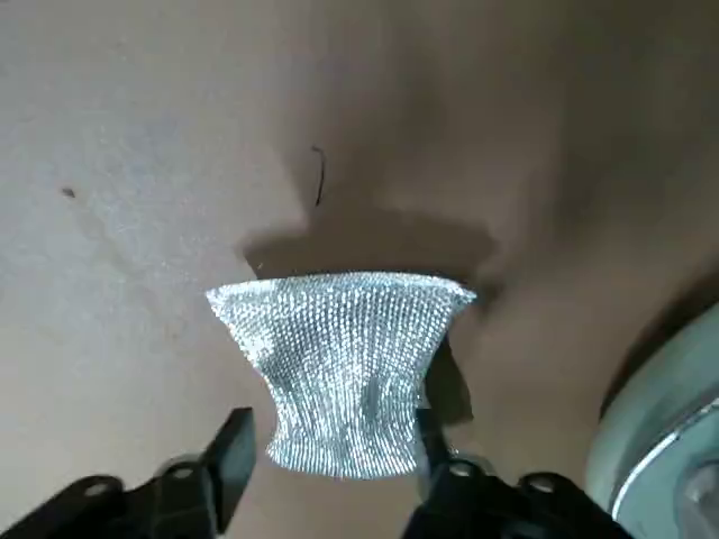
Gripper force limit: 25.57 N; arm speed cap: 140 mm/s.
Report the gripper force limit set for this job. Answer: 25.57 N
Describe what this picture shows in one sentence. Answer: A shiny silver mesh sponge sits between two black gripper fingers above a plain beige-grey surface, with part of a rounded pale green object at the right edge.
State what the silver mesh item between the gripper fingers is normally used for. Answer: It is normally used for scrubbing dishes and cookware clean.
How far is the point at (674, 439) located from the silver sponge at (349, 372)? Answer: 10.9 centimetres
